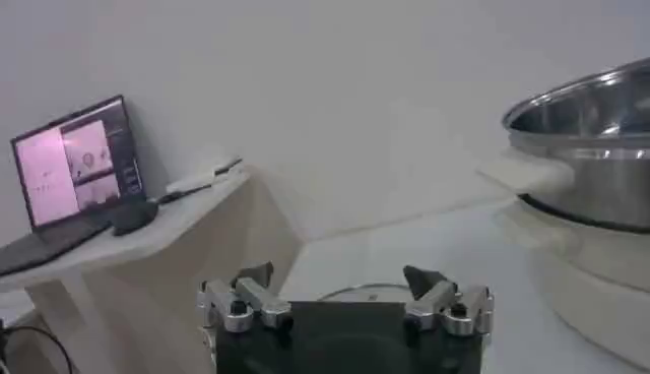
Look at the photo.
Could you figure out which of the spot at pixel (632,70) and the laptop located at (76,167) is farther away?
The laptop located at (76,167).

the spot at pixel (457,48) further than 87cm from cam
Nope.

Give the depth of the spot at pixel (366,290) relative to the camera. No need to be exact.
54cm.

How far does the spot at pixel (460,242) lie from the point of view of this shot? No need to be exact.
57cm.

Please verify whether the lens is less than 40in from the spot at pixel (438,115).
Yep.

